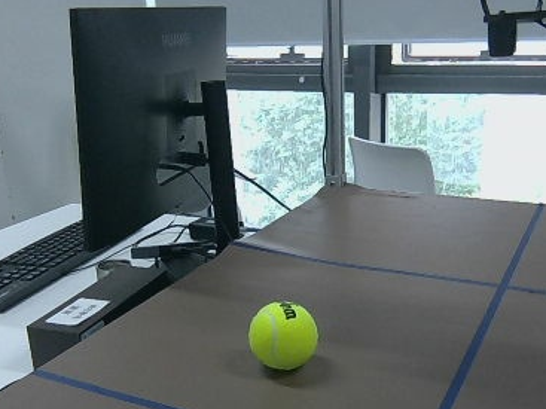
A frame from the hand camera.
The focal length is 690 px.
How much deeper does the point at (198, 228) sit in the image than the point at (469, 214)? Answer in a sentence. The depth gap between the point at (469, 214) and the farther point at (198, 228) is 194 mm.
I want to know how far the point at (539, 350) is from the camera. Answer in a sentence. The point at (539, 350) is at a depth of 701 mm.
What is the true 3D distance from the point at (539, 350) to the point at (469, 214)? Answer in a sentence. The distance separating the point at (539, 350) and the point at (469, 214) is roughly 466 mm.
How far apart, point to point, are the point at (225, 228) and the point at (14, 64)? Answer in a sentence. As the crow flies, the point at (225, 228) to the point at (14, 64) is 1374 mm.
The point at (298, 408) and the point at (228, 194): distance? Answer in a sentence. The Euclidean distance from the point at (298, 408) to the point at (228, 194) measures 588 mm.
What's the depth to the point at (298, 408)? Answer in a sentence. In camera coordinates, the point at (298, 408) has a depth of 616 mm.
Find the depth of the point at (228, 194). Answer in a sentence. Relative to the camera, the point at (228, 194) sits at a depth of 1160 mm.
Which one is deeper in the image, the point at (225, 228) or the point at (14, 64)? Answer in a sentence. Looking at the point at (14, 64) and the point at (225, 228), the one further back is the point at (14, 64).
